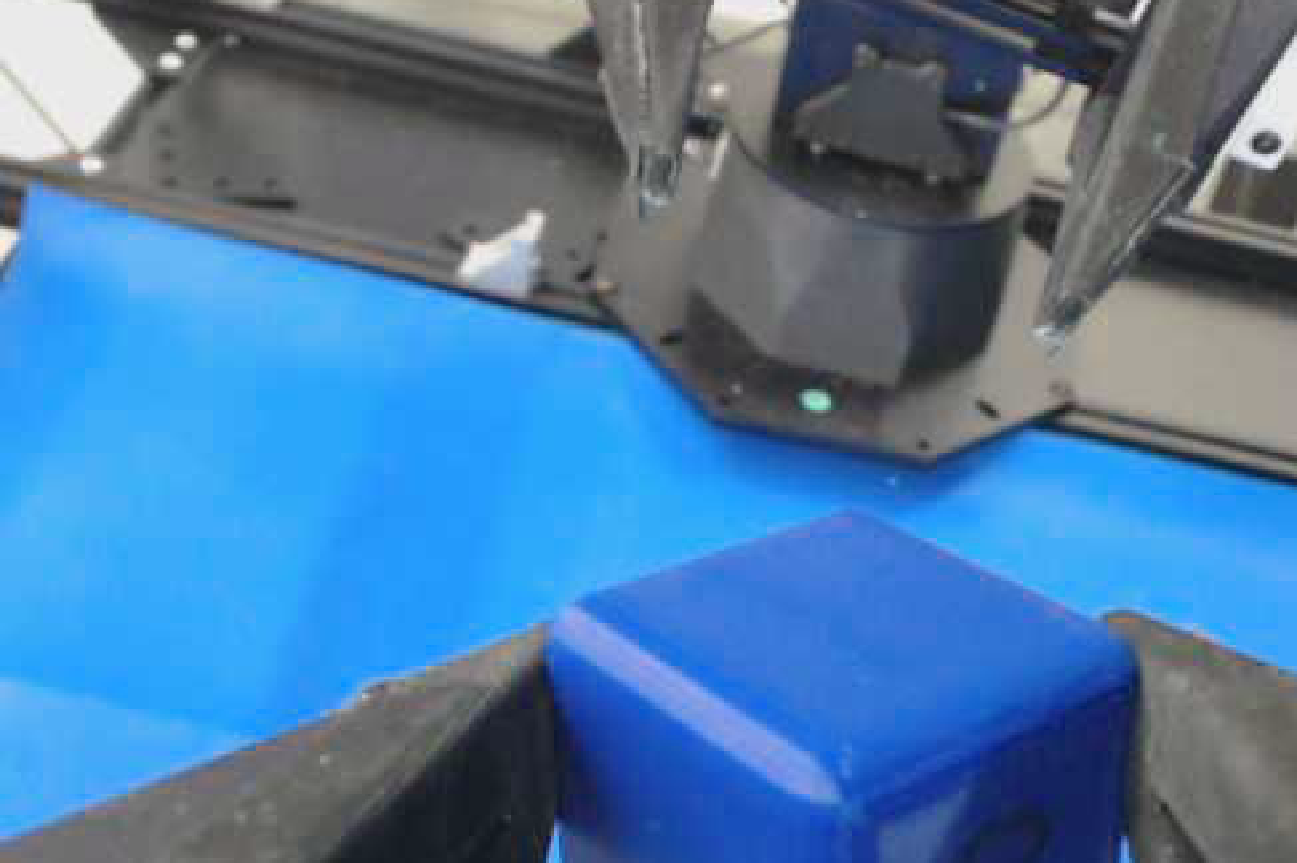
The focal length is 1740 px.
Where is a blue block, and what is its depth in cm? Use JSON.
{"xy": [848, 747], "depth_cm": 11.8}
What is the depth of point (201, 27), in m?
0.798
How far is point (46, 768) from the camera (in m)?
0.507
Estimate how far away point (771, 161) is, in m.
0.649
